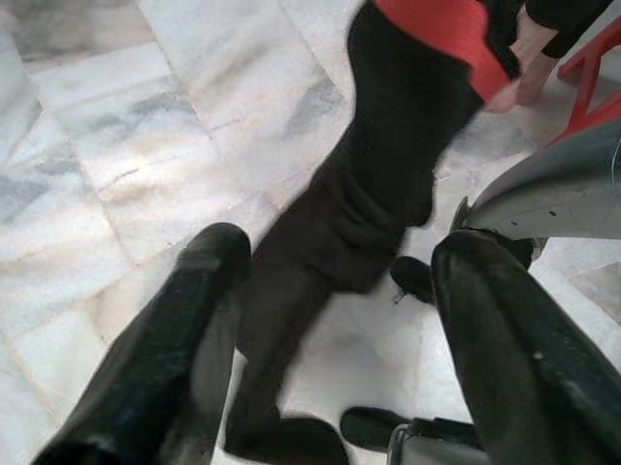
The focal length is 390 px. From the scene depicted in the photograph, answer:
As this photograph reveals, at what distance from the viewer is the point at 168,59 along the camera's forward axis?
0.910 meters

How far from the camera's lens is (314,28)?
95.1cm

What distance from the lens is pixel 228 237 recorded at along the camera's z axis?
96mm

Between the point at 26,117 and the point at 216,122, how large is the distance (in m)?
0.422

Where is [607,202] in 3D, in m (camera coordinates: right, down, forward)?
(0.205, -0.023, 0.266)

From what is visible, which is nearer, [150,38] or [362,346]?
[362,346]

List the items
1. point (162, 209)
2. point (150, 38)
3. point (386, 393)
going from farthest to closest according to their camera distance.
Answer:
point (150, 38) → point (162, 209) → point (386, 393)

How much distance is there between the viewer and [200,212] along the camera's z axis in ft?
2.637

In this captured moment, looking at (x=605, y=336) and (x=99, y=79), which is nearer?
(x=605, y=336)

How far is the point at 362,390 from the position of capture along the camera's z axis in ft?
2.281

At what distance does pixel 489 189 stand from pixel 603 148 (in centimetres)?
13.4

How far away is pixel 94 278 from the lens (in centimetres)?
75.8

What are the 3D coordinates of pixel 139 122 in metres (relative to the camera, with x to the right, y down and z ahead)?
(-0.379, -0.253, 0.861)

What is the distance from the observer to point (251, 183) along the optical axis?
2.719ft

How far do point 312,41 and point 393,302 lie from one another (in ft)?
2.134

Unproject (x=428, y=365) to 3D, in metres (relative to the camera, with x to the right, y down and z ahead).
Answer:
(0.215, 0.235, 0.706)

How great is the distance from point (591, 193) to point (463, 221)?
0.181m

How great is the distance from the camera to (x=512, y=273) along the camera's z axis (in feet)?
0.257

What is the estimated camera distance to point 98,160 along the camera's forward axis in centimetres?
83.2

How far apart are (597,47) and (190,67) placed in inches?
35.87

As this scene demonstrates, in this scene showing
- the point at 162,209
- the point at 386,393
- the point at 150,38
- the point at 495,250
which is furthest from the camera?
the point at 150,38

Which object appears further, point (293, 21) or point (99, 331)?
point (293, 21)

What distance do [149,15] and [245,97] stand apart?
33.6 cm
